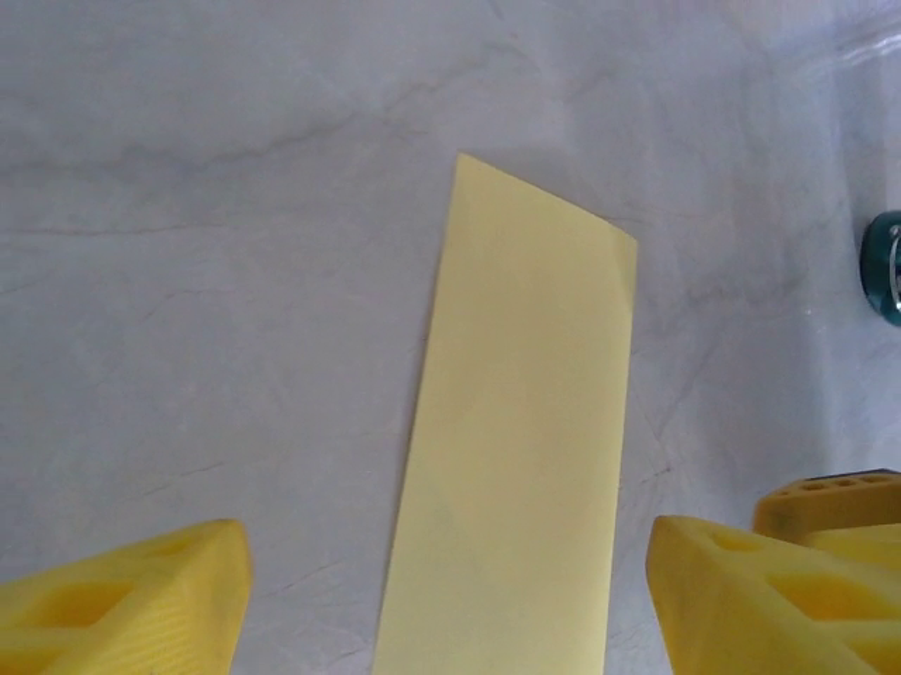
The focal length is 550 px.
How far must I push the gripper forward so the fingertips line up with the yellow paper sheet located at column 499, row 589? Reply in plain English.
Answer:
For the fingertips to be even with the yellow paper sheet located at column 499, row 589, the arm must advance 6 cm.
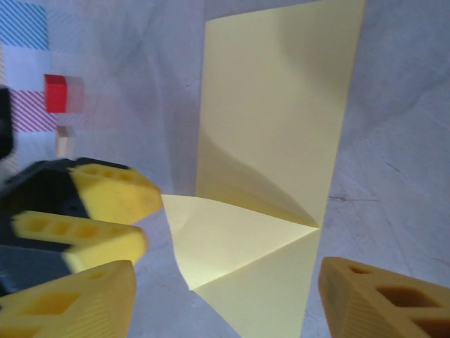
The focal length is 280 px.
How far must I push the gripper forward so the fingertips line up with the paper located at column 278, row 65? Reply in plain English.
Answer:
For the fingertips to be even with the paper located at column 278, row 65, the arm must advance 7 cm.
